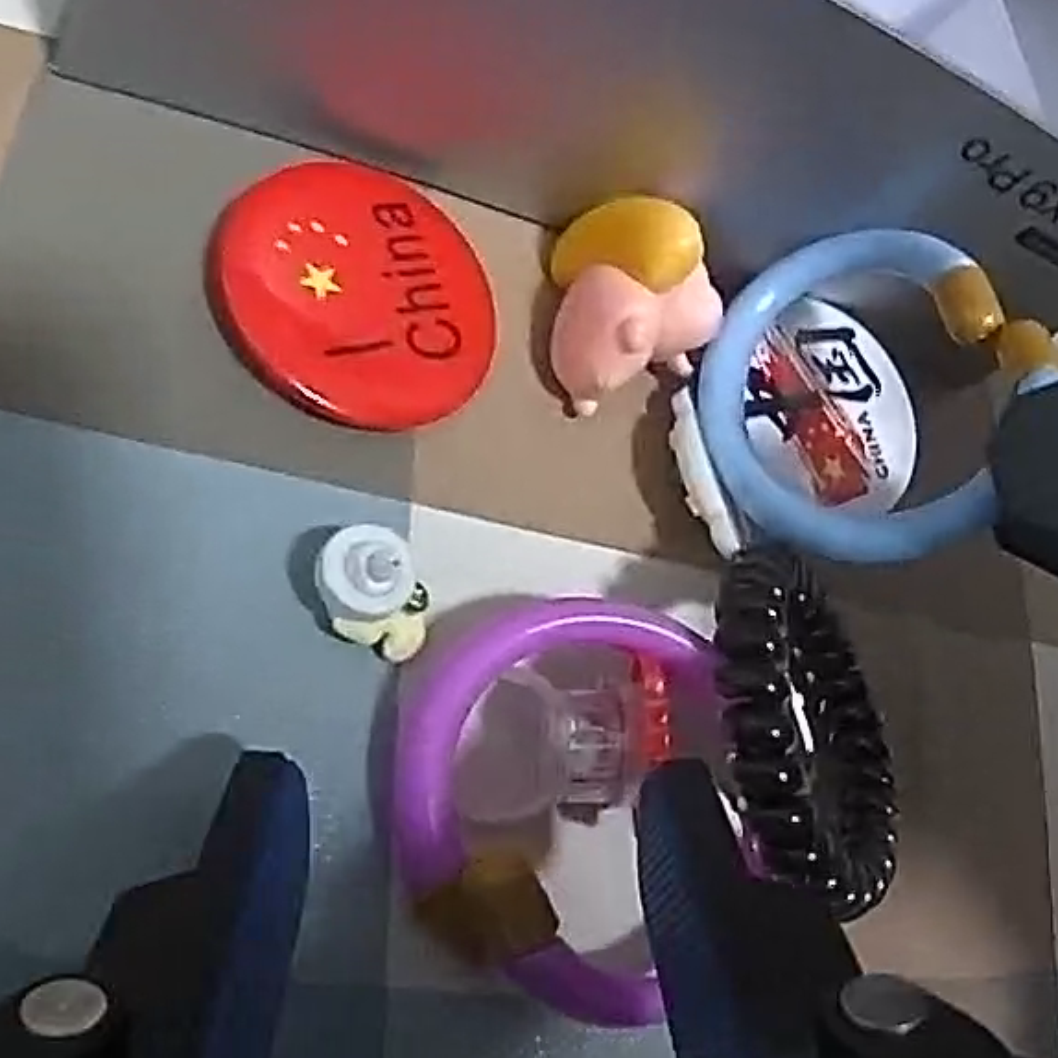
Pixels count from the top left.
Checking: how far is the red round badge from my camera right now (cm)?
Close to 15.2 cm.
Planning a pinch grasp: is the red round badge narrower than the 2.2 cm finger gap? Return a boolean.
false
